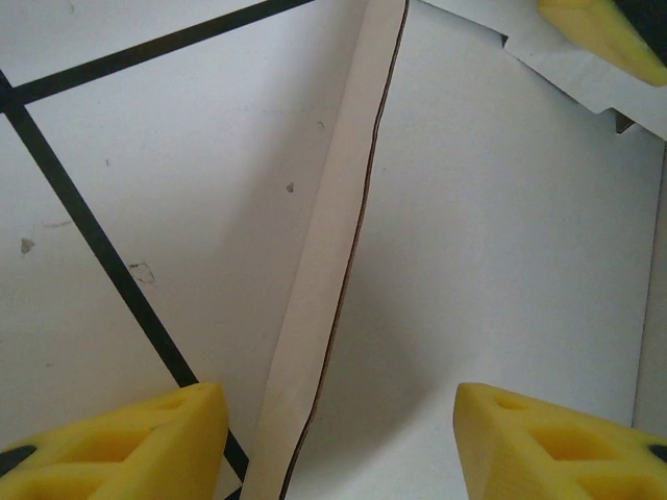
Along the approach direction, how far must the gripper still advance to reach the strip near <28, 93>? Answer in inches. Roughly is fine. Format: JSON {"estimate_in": 1}
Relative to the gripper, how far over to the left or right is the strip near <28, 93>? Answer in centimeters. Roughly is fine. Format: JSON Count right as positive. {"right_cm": -7}
